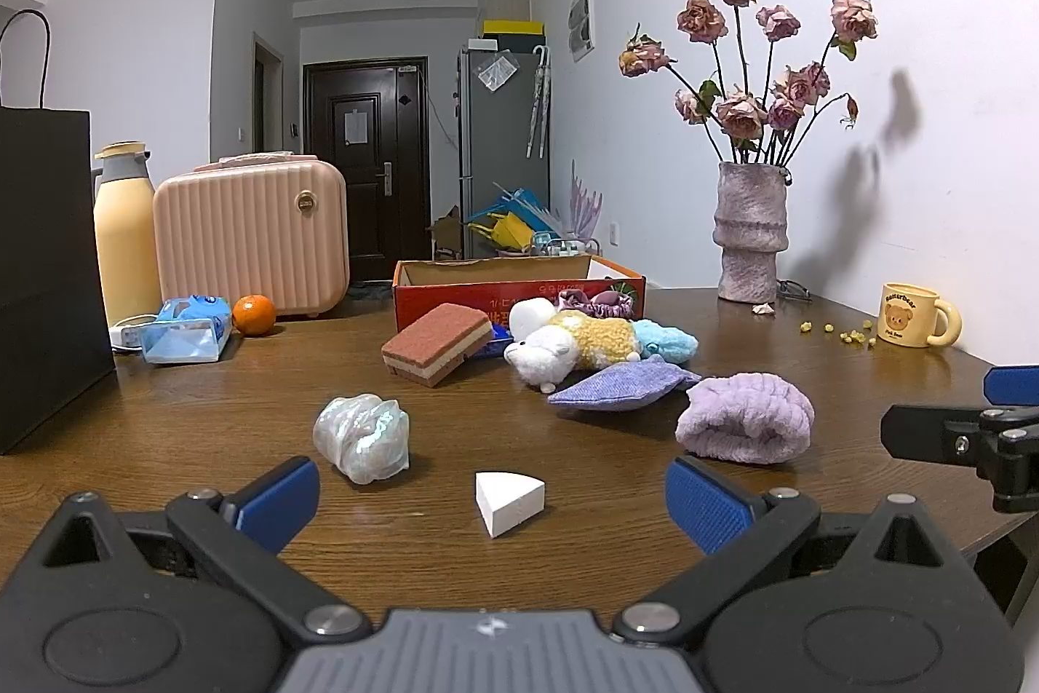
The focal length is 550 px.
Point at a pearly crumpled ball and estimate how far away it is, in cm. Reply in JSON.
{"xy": [363, 439], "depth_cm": 34.9}
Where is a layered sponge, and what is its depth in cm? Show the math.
Location: (436, 344)
Edge pixels: (397, 374), (479, 310)
Apparent span = √((479 − 397)² + (374 − 310)²) = 104 px
Actual span ≈ 10.9 cm
Depth = focal length × actual span / apparent span = 550 × 10.9 / 104 = 57.6 cm
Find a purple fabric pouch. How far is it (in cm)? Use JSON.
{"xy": [618, 389], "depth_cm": 41.9}
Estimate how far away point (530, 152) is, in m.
3.32
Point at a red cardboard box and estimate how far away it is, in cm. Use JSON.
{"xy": [519, 286], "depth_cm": 68.2}
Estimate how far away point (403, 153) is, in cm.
490.2
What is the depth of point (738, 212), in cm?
83.9
